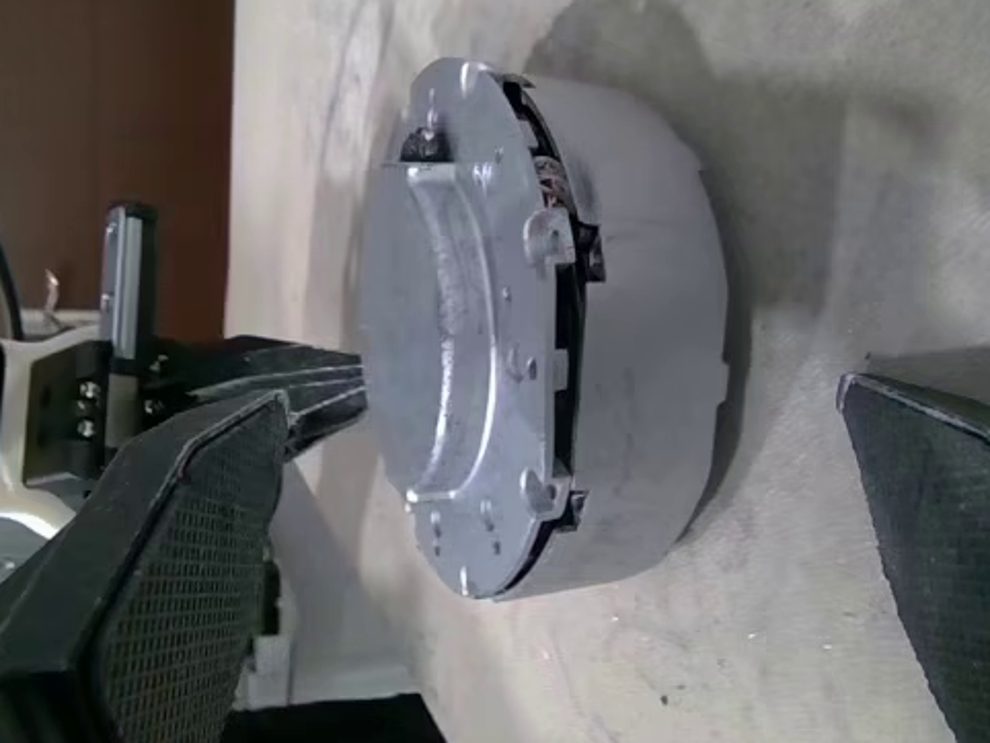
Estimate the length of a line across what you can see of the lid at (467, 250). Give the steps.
True span ≈ 8.1 cm
Endpoints: (456, 587), (474, 62)
Span in pixels = √((474 − 456)² + (587 − 62)²) = 525 px
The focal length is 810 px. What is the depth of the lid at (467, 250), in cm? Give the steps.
Depth = focal length × true span ÷ span in pixels = 810 × 8.1 ÷ 525 = 12.5 cm
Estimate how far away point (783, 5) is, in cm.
10.7
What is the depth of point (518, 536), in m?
0.107
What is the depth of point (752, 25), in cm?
11.3
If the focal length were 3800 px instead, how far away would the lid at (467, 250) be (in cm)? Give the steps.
Depth = focal length × true span ÷ span in pixels = 3800 × 8.1 ÷ 525 = 58.6 cm
